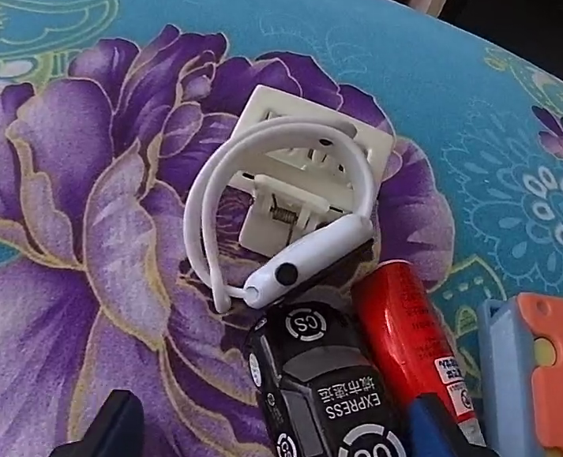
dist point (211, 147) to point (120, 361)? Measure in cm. roughly 8.7 cm
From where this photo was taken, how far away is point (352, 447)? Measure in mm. roughly 100 mm
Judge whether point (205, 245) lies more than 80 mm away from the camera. yes
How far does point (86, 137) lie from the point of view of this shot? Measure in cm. roughly 16.3 cm
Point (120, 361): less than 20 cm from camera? yes
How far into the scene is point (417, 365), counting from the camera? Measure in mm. roughly 119 mm
